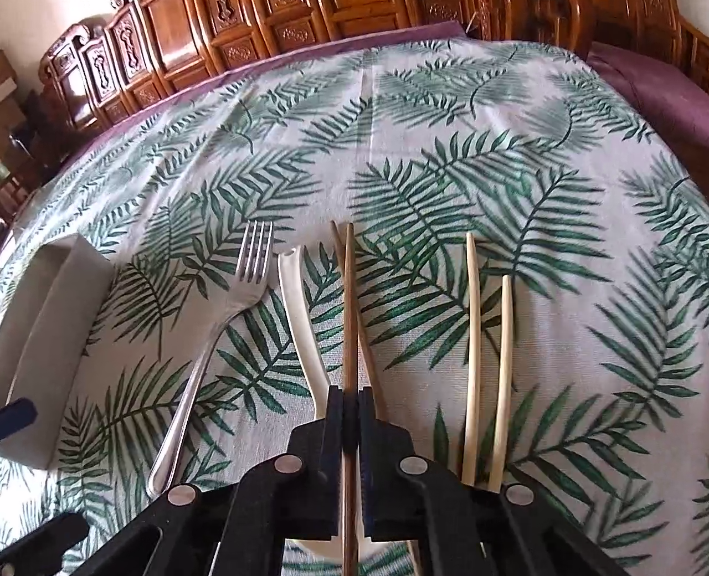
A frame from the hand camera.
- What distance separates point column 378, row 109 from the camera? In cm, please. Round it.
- About 30 centimeters.
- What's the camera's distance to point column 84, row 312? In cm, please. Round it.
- About 22 centimeters.
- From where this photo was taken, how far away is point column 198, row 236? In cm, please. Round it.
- About 25 centimeters.
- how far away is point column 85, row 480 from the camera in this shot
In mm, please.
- About 150 millimeters.
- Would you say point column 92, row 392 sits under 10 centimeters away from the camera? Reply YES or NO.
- NO.
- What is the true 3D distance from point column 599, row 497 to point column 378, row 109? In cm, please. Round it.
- About 34 centimeters.
